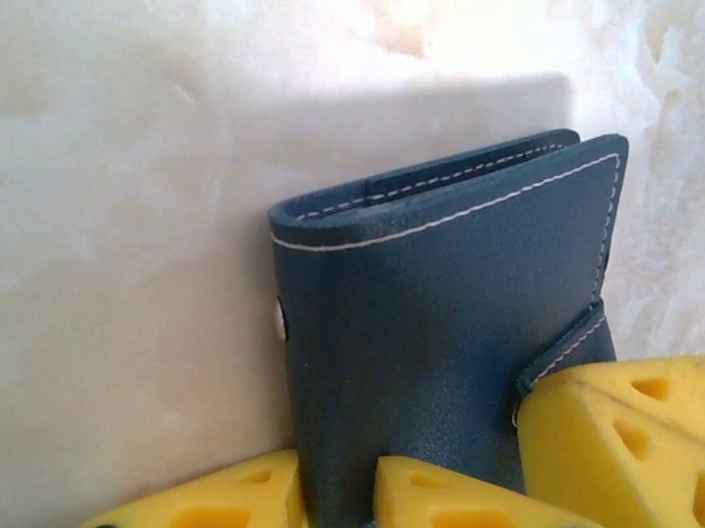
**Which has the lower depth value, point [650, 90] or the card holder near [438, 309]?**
the card holder near [438, 309]

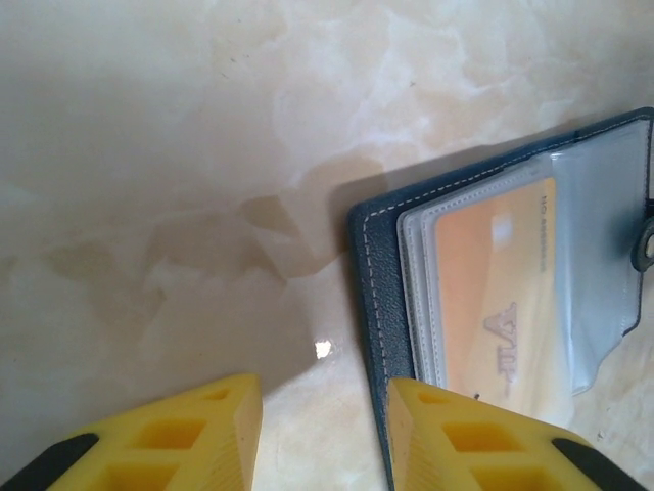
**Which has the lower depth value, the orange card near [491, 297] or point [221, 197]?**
point [221, 197]

